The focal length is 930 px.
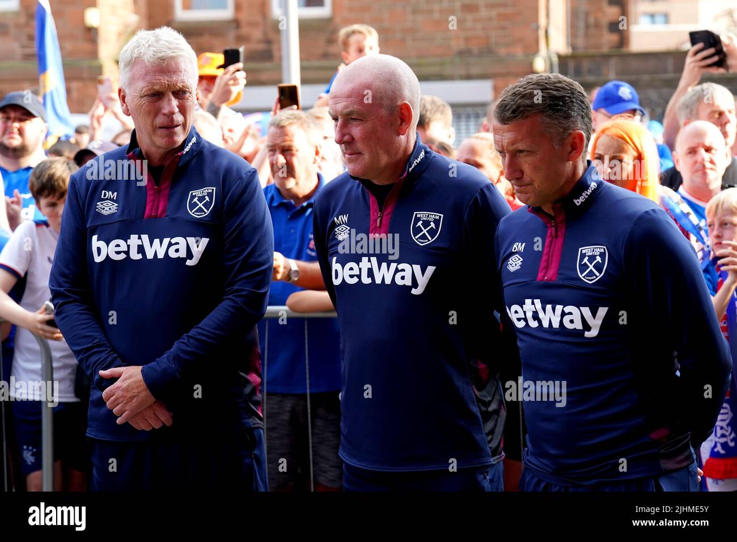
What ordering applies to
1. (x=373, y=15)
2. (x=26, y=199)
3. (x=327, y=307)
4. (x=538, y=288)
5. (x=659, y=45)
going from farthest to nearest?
(x=659, y=45), (x=373, y=15), (x=26, y=199), (x=327, y=307), (x=538, y=288)

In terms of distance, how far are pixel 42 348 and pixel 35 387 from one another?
0.29 m

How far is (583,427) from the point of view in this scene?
275cm

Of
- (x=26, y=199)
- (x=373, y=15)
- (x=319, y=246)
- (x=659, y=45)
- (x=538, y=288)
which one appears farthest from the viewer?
(x=659, y=45)

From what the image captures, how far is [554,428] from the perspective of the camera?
2.80m

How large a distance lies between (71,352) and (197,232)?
66.1 inches

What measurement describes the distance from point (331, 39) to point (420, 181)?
13.4 meters

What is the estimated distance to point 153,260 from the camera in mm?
3164

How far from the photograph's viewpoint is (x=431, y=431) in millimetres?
3084

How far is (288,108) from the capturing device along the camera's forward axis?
5.22 m

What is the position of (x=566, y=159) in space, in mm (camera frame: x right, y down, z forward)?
(608, -343, 2840)

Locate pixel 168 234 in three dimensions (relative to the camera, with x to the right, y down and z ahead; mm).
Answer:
(-686, -125, 3168)

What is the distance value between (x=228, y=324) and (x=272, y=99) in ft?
43.4

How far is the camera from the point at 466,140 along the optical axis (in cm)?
491

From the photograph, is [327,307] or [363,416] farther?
[327,307]

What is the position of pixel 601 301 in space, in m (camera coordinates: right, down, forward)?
(0.68, 0.09, 2.70)

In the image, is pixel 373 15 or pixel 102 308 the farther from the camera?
pixel 373 15

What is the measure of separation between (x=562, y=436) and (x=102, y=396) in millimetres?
1561

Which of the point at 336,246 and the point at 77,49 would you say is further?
the point at 77,49

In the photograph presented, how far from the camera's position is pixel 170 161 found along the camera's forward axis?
10.7 ft

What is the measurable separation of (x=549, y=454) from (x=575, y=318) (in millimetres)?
431

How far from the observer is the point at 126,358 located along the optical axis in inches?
127
